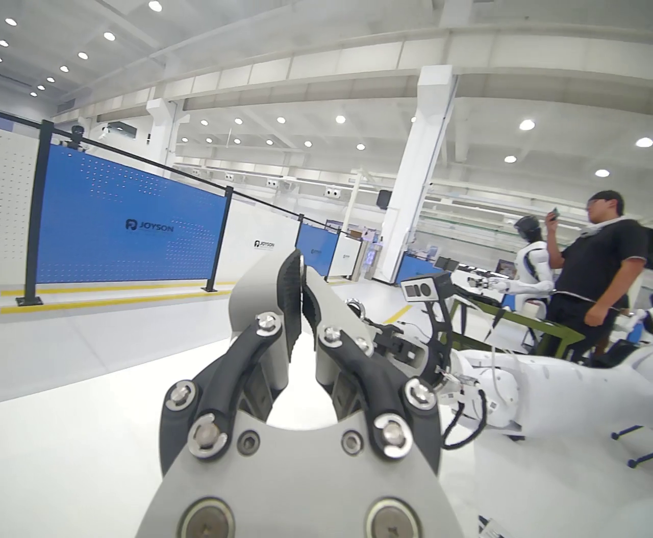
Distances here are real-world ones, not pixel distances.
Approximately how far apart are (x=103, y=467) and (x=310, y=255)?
13.341 feet

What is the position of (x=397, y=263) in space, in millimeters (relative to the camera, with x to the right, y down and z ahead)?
(2250, -224, 6166)

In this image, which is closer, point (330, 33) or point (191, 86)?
point (330, 33)

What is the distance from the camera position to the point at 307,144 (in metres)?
9.497

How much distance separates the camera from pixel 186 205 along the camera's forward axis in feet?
7.335

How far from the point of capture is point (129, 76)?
9902 millimetres

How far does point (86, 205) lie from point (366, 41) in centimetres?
828.1

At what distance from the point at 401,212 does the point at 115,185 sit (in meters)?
5.791

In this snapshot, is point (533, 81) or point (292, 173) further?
point (292, 173)

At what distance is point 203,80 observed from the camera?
30.155 feet

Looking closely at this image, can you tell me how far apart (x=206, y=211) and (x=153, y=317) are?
3.757 feet

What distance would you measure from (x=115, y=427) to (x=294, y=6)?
10135mm

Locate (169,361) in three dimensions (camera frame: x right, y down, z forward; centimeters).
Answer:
(-28.9, 18.5, 49.5)

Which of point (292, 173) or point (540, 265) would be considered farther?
point (292, 173)

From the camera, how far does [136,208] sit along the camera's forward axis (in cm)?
189.3

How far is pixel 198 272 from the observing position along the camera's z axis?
2.553 meters

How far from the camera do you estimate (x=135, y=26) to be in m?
7.914

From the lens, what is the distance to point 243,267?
10.214ft

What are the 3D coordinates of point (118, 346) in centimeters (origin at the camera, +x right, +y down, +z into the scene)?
(-110.8, 43.3, 137.3)

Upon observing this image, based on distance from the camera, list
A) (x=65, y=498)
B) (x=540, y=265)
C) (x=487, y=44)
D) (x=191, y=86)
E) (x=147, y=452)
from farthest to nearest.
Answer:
(x=191, y=86), (x=487, y=44), (x=540, y=265), (x=147, y=452), (x=65, y=498)

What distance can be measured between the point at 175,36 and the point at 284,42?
176.72 inches

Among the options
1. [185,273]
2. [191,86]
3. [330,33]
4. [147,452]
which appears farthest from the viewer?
[191,86]

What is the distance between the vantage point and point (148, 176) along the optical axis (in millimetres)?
1900
